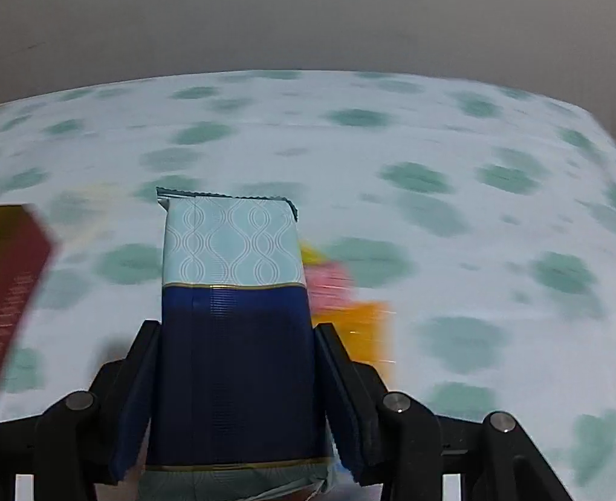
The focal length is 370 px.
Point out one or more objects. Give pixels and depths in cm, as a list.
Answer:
- loose packets [343,303]: 22.8 cm

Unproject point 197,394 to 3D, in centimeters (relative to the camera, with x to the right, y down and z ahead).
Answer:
(-2.9, 4.1, 9.5)

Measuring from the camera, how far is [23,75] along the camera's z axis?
3.520 ft

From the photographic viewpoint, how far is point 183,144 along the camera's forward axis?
1.268 ft

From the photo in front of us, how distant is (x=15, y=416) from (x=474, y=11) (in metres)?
1.36

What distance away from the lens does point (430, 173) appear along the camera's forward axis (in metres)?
0.35

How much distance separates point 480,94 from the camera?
0.47 meters

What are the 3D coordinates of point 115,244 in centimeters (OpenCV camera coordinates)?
(-16.4, -0.4, 28.9)

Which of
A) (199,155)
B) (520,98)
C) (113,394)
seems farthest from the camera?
(520,98)

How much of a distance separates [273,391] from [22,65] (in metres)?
1.66

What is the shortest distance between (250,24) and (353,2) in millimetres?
331

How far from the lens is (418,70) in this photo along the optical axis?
42.81 inches

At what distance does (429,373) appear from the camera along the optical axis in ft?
0.73

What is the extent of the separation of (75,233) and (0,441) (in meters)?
0.29

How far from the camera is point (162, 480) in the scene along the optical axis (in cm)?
8.0

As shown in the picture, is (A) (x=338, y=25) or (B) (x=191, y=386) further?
(A) (x=338, y=25)

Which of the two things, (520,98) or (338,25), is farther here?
(338,25)

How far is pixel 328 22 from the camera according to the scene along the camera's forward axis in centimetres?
99.4
